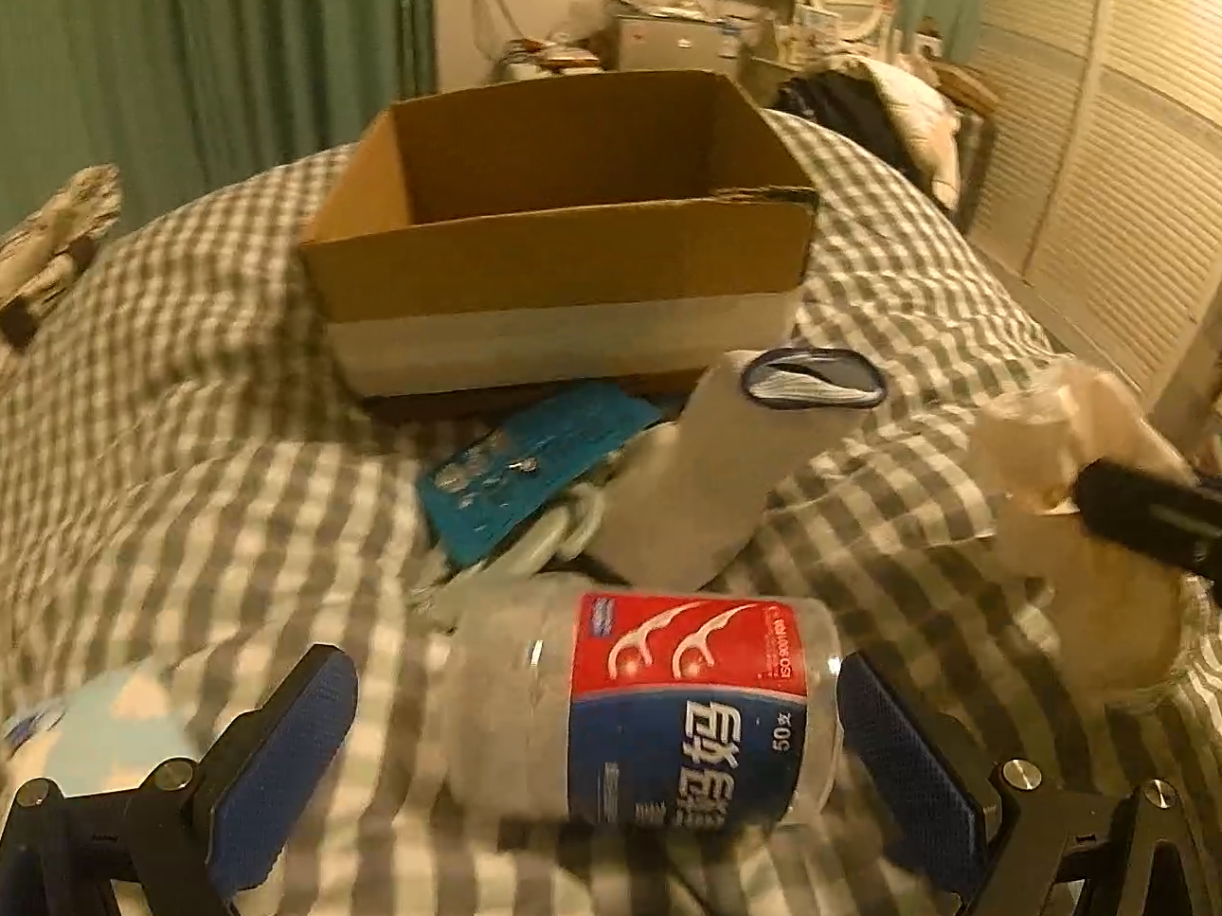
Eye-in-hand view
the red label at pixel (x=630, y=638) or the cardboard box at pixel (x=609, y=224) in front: The red label.
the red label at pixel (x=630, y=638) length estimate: 5.0 cm.
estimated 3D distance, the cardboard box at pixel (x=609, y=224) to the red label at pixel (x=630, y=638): 15.4 cm.
